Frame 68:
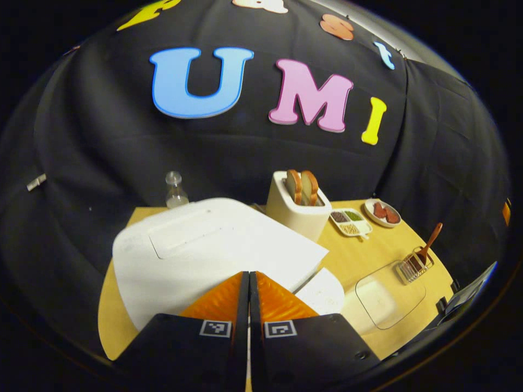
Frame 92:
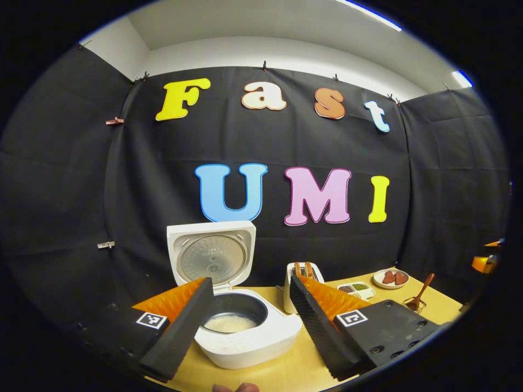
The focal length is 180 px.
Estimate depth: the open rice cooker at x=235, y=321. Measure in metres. 0.406 meters
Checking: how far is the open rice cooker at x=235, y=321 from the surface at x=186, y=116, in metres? 1.020 meters
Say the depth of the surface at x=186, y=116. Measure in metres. 0.746 meters
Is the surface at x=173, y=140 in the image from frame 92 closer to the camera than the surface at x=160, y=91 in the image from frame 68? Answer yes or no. no
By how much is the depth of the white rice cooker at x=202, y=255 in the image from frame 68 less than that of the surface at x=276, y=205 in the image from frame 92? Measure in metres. 0.617 meters
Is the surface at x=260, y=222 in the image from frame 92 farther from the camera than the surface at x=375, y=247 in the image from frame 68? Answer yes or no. yes
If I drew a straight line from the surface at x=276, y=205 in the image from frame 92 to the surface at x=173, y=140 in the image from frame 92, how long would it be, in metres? 0.620 meters
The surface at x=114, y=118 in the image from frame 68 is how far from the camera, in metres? 0.348 meters
